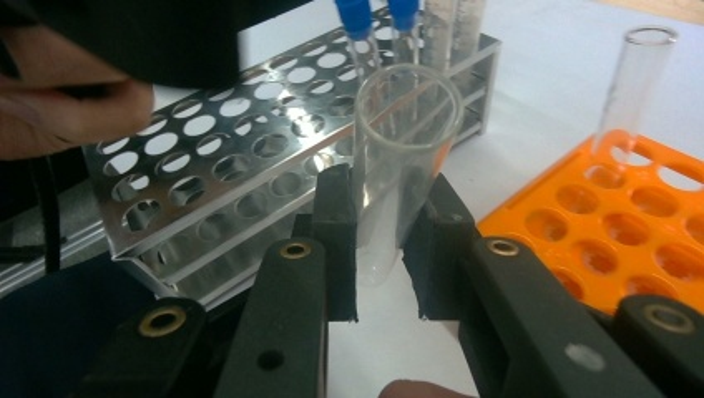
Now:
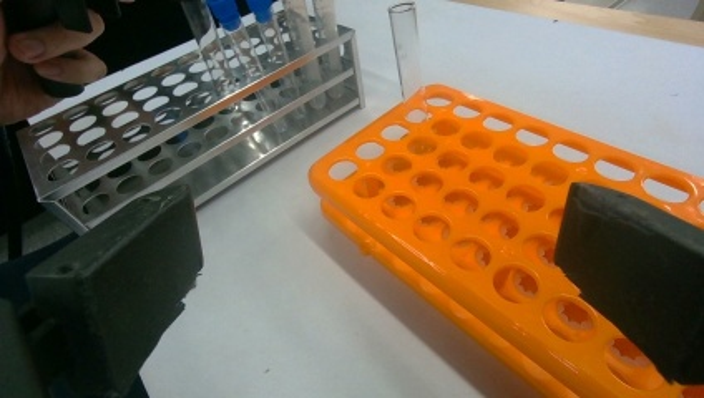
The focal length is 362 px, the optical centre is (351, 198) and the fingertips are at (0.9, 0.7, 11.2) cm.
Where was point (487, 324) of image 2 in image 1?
out of view
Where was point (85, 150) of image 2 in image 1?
[167, 186]
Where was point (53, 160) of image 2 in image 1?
[130, 193]
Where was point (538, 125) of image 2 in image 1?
out of view
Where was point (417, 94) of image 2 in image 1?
[600, 143]
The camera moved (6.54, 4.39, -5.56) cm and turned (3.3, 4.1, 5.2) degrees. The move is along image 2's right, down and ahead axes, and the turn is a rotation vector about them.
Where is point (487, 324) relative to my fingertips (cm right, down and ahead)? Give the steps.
Match in image 1: out of view, so can't triangulate
Depth by eye ≈ 14.8 cm
Right of the camera = (x − centre x) × depth / focal length = (487 − 351) × 14.8 / 362 = 5.6 cm
Down from the camera = (y − centre y) × depth / focal length = (324 − 198) × 14.8 / 362 = 5.2 cm
Offset = (right, down, depth) − fingertips = (5.6, 5.2, 14.8) − (0.9, 0.7, 11.2) = (4.7, 4.5, 3.6) cm
Would the fingertips close on that exact spot? no
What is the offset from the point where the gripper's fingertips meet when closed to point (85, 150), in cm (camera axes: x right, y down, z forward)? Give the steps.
Match in image 1: (167, 186)
Lens distortion: small
Without the rotation = (167, 186) rotated by (-3.3, -4.1, -5.2) degrees = (134, 225)
Disparity in y = 225 − 150 = 75 px
Pixels from centre = 225 − 198 = 27 px
Depth = (focal length × move down − pixels from centre × move ahead) / disparity = (362 × 4.39 − 27 × (-5.56)) / 75 = (1589.18 − (-150.12)) / 75 = 1739.3 / 75 = 23.2 cm
Right of the camera ≈ -17.2 cm
Down from the camera ≈ -3.2 cm
Offset = (right, down, depth) − fingertips = (-17.2, -3.2, 23.2) − (0.9, 0.7, 11.2) = (-18.1, -3.9, 12.0) cm
Would the fingertips close on that exact spot? no
